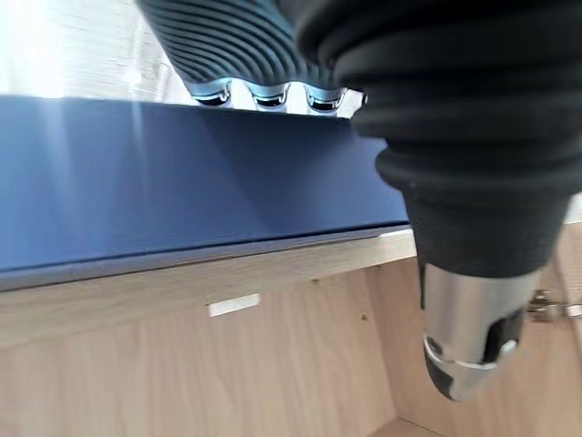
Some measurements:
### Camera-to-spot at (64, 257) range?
0.080 m

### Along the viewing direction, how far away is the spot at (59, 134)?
0.076 m

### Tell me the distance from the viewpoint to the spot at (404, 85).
0.052 m

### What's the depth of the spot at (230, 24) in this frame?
0.071 m

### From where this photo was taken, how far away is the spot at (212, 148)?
0.097 m

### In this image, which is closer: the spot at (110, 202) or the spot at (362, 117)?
the spot at (362, 117)

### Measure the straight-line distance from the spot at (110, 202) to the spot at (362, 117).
0.074 m

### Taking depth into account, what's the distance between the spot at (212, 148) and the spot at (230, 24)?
0.037 m

